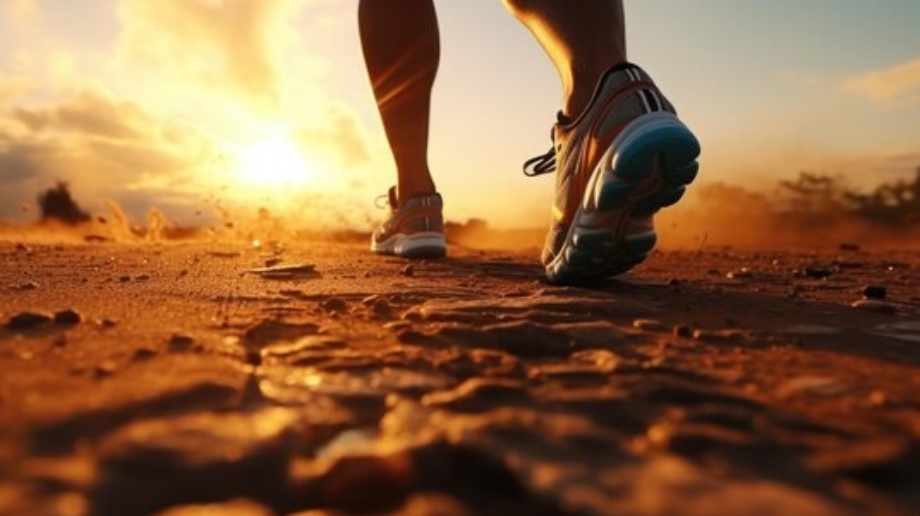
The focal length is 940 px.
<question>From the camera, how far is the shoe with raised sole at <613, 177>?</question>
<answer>roughly 95.1 centimetres</answer>
